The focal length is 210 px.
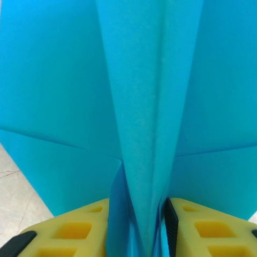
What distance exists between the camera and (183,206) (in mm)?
78

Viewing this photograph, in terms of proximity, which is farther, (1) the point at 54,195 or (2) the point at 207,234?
(1) the point at 54,195

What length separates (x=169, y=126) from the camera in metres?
0.08

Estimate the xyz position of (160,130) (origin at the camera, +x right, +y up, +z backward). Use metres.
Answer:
(0.012, -0.001, -0.080)

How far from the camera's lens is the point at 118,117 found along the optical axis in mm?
83

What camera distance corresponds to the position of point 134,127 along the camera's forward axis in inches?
3.18

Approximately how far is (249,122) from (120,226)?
0.07 metres

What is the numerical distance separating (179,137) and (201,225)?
0.108 feet

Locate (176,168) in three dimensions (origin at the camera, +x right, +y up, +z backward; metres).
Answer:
(0.020, -0.017, -0.087)

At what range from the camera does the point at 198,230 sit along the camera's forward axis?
0.225 ft

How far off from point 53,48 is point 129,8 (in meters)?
0.03

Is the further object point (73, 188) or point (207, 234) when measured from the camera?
point (73, 188)

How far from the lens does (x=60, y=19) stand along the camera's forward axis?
0.251ft

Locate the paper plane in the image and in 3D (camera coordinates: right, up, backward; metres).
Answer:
(152, 96), at (0.009, 0.012, -0.077)

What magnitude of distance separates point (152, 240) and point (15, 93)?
0.259 feet

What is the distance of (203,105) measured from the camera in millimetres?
81

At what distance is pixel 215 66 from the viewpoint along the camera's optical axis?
0.254ft
